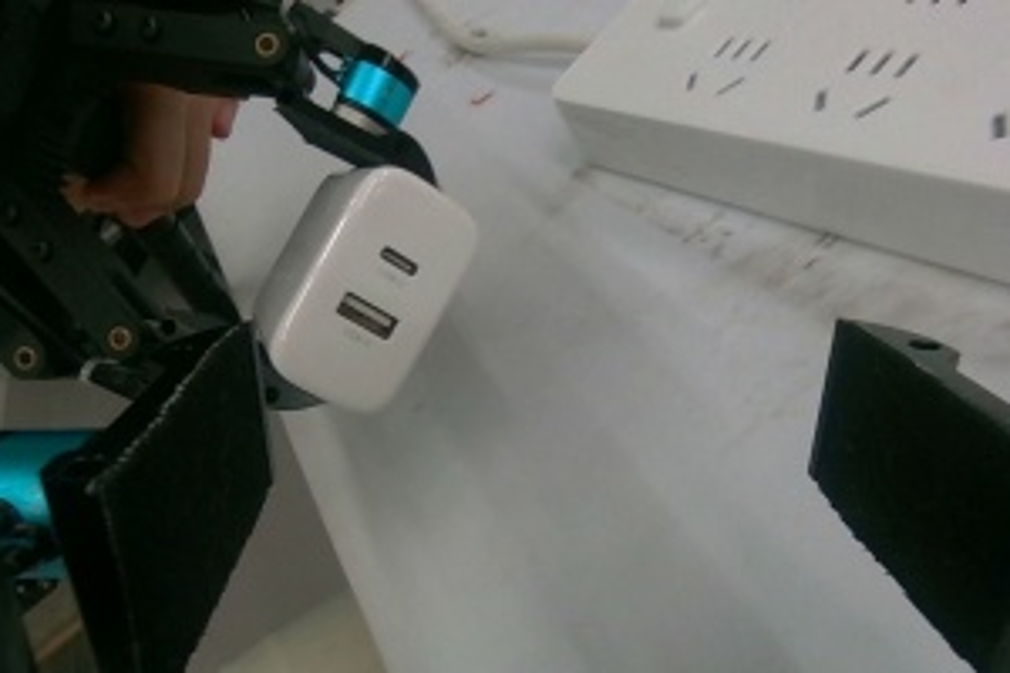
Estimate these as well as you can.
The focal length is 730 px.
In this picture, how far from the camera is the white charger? 5.6 inches
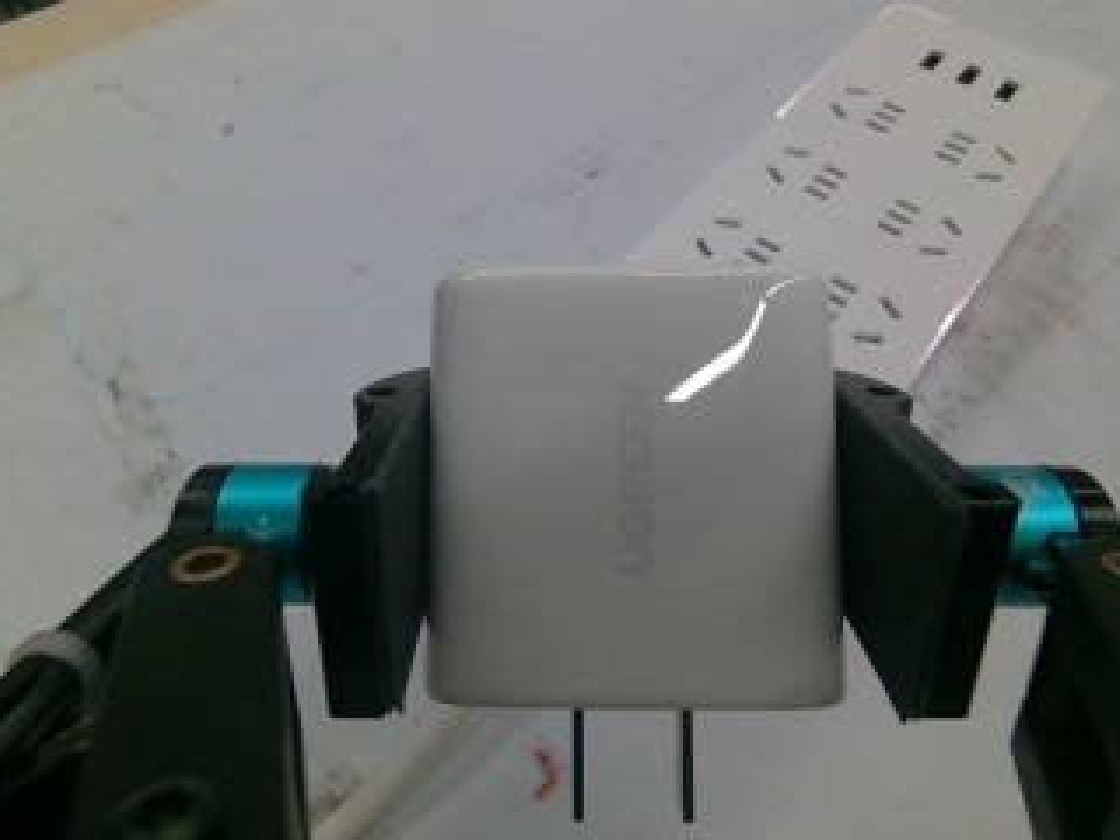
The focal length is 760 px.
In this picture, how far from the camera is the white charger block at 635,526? 3.6 inches
